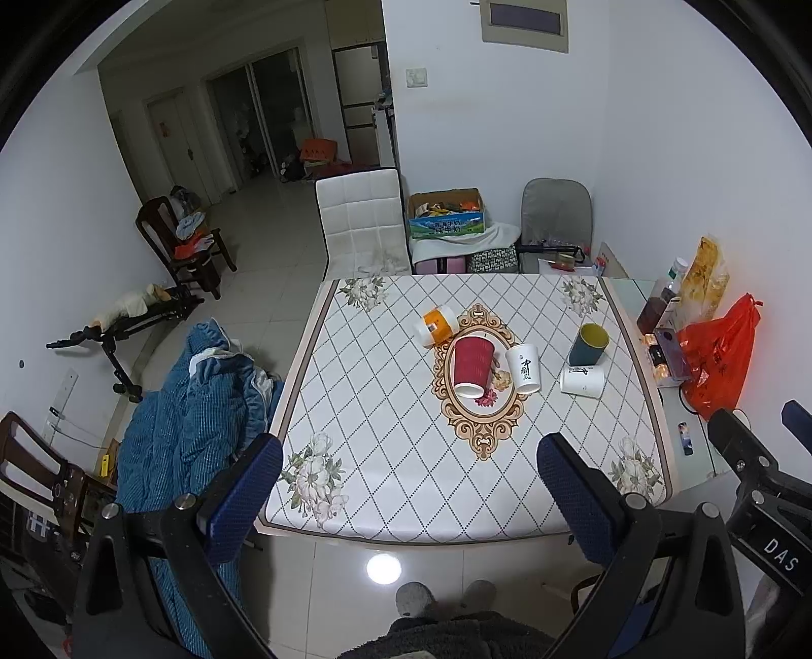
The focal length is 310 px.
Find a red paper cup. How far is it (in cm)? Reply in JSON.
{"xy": [472, 351], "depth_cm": 63.8}
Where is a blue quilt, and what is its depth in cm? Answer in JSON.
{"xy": [190, 429], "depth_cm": 89.6}
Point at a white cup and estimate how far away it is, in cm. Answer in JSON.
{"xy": [522, 358], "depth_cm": 63.0}
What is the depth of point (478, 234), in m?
1.358
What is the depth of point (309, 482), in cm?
55.7
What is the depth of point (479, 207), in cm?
137.4
